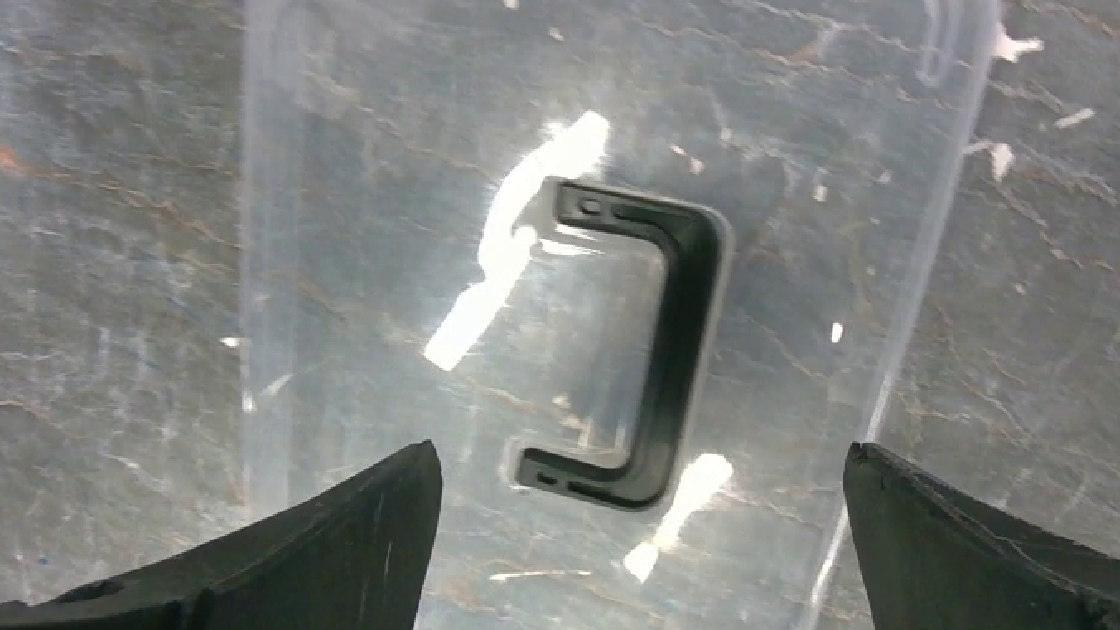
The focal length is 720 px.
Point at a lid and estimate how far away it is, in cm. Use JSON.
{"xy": [595, 208], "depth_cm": 18.8}
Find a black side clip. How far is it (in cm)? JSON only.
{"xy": [678, 226], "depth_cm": 18.6}
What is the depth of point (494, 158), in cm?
18.9
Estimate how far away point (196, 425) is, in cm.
23.1
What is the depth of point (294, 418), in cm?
22.4
